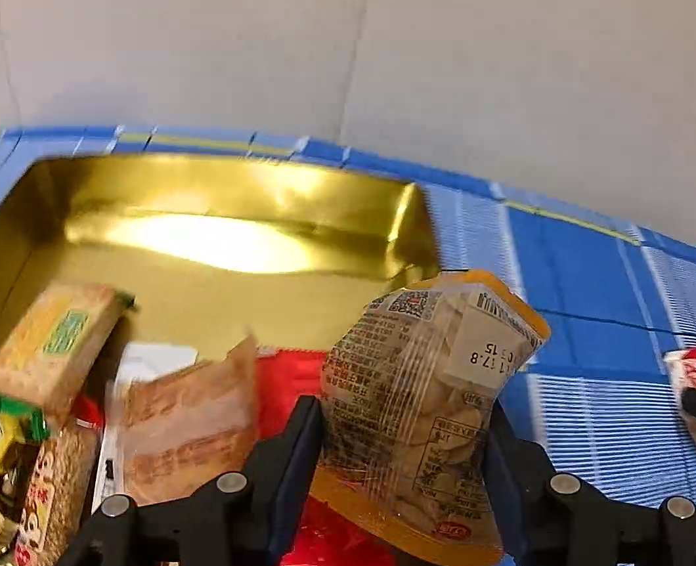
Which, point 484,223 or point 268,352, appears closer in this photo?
point 268,352

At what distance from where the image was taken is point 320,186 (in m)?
0.243

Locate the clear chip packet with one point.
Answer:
(433, 404)

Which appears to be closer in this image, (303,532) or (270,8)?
(303,532)

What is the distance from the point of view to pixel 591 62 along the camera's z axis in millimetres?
269

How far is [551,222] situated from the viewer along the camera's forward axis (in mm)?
323

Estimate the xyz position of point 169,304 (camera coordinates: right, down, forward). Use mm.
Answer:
(-105, 12, 221)

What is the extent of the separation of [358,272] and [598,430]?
186 mm

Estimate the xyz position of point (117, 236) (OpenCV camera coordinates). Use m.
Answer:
(-0.160, -0.033, 0.245)

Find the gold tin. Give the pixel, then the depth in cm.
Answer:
(243, 207), 25.7 cm

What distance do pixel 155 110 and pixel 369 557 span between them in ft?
1.317

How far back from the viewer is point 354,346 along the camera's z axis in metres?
0.119

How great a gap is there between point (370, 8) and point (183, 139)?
0.187 metres

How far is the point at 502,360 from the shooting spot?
106 millimetres

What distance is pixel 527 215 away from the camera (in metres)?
0.322

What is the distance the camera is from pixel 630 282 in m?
0.295

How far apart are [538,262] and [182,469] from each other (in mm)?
277

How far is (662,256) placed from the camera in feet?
1.078

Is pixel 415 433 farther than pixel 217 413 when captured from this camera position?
No
